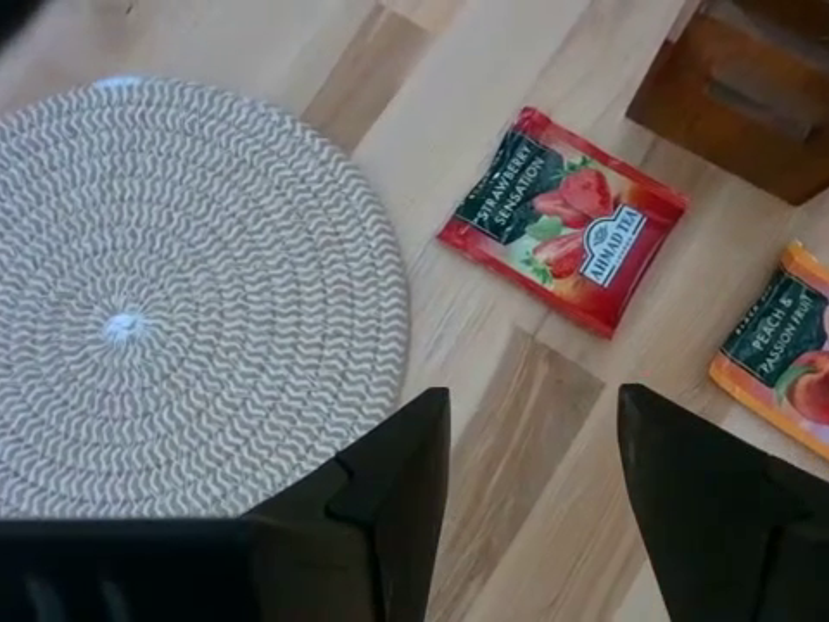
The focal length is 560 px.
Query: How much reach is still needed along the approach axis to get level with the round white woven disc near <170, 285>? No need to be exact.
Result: Roughly 10cm ahead of the tips.
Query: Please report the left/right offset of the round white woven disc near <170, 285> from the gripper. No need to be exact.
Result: 13cm left or so.
